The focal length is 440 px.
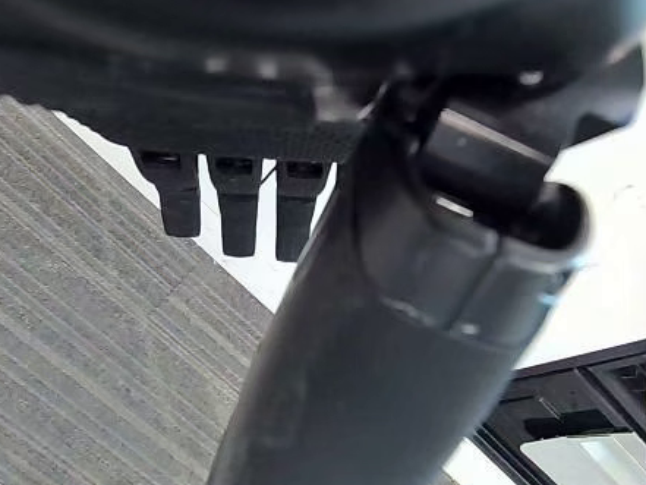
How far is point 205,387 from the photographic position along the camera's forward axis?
0.676 m

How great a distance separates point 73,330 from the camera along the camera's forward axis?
1.974 ft

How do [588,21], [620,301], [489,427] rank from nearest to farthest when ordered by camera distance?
[588,21], [620,301], [489,427]

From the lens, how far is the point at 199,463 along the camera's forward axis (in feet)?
2.063

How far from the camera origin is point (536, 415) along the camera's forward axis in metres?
0.710

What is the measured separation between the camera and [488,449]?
0.852m

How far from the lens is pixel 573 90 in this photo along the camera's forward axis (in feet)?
0.177

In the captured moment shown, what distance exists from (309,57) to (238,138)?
1.20 inches

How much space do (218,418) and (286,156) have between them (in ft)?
2.190

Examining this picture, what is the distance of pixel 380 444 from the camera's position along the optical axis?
0.060 metres

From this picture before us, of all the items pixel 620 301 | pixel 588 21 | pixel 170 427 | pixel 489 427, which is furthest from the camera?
pixel 489 427

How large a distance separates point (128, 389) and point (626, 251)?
63.6cm

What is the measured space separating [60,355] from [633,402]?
76.7cm

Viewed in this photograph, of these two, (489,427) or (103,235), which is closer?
(103,235)

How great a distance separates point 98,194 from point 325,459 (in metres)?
0.740

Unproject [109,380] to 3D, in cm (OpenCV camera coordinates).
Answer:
(-29.9, 19.3, 60.5)

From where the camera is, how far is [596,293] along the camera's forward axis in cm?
51.6

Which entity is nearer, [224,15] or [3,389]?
[224,15]

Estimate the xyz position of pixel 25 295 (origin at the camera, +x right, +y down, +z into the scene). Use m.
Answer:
(-0.402, 0.071, 0.584)

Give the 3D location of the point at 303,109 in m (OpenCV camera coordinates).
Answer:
(-0.003, -0.018, 0.060)

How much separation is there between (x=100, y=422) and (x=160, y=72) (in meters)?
0.653

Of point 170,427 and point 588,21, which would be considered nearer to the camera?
point 588,21

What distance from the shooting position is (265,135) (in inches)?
3.08
